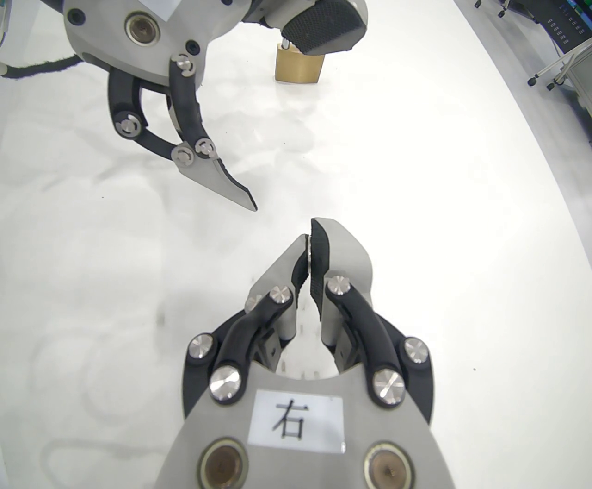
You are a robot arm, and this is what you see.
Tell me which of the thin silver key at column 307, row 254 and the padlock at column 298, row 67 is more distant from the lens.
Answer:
the padlock
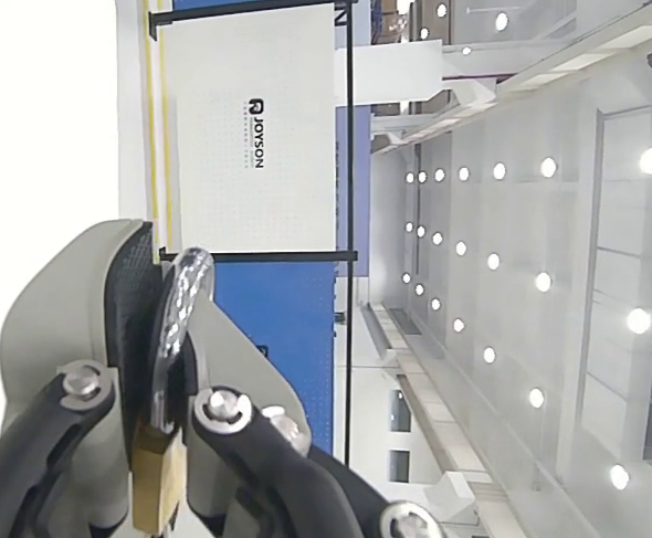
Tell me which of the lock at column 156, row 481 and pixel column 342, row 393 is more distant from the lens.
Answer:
pixel column 342, row 393
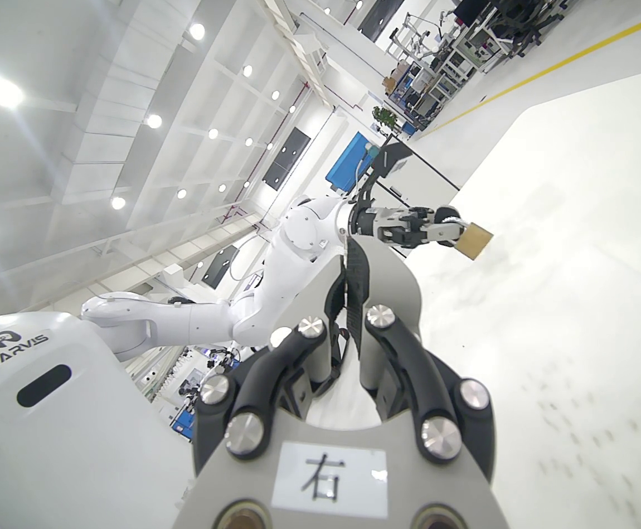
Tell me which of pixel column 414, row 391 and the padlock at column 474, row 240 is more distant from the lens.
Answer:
the padlock at column 474, row 240
